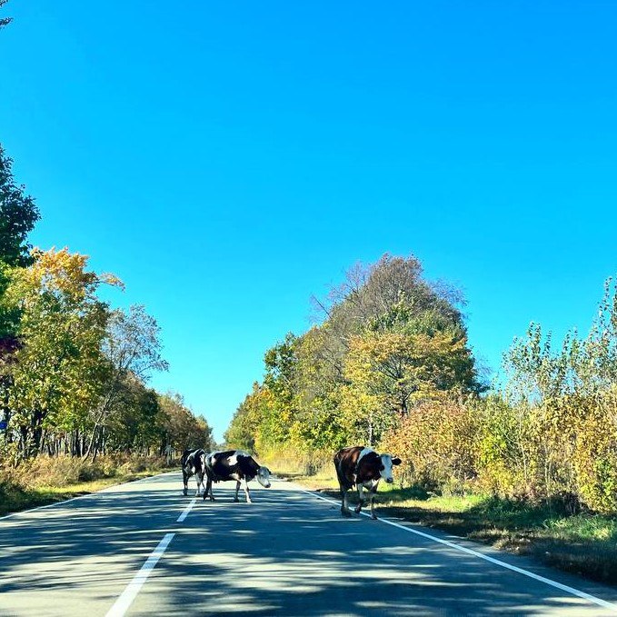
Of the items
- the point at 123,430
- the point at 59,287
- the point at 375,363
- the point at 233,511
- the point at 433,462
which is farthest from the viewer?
the point at 123,430

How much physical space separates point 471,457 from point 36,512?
43.5ft

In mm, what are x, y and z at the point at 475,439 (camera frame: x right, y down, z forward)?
(5180, 4054, 20266)

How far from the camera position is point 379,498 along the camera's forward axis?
78.6ft

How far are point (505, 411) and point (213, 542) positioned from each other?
374 inches

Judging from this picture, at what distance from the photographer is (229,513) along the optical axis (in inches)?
677

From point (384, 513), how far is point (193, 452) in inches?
437

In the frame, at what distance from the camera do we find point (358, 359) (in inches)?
1287

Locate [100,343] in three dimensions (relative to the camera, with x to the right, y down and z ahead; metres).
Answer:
(-12.93, 2.20, 40.66)

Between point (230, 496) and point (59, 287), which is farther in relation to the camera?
point (59, 287)

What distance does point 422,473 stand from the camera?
26.8 meters

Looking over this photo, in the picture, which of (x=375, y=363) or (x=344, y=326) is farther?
(x=344, y=326)

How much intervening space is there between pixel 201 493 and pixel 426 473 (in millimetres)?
9110

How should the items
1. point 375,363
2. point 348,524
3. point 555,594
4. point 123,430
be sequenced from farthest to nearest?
point 123,430
point 375,363
point 348,524
point 555,594

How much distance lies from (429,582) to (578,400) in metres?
8.10

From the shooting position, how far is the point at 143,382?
58031 millimetres

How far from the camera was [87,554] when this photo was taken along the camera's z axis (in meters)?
10.1

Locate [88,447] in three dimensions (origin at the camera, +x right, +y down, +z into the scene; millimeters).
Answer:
(-19308, 12207, 57438)

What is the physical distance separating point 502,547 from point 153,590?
6.15 metres

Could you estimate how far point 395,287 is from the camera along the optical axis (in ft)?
153

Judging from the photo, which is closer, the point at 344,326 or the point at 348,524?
the point at 348,524

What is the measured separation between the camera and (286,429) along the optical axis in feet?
211

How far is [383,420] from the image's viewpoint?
32.8m
